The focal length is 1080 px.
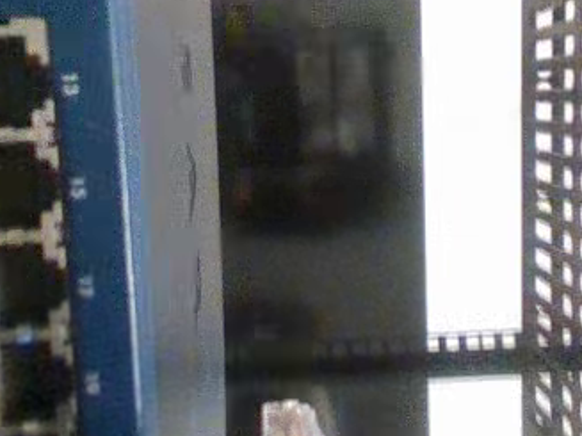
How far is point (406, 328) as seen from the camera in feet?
2.968

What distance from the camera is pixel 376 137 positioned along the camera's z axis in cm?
87.9

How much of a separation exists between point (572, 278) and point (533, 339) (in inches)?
3.52

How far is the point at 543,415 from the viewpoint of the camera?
0.541 m

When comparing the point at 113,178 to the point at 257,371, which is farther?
the point at 257,371

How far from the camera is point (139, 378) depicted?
155 millimetres

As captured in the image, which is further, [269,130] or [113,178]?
[269,130]

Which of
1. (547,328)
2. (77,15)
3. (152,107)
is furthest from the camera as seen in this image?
(547,328)

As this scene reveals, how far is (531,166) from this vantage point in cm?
54.5

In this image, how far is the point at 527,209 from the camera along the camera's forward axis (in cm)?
55.9

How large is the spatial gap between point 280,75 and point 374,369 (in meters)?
0.251

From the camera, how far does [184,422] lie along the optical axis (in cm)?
21.8

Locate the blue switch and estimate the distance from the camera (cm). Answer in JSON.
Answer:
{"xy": [143, 125], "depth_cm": 16.7}

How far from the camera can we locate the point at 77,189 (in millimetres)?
151

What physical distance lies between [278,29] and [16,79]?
0.727 m

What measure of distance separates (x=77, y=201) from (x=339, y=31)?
2.404 ft

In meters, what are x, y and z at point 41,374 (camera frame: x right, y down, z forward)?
(-0.035, 0.022, 0.155)

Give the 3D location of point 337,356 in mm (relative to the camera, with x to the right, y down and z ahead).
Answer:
(38, 116, 897)
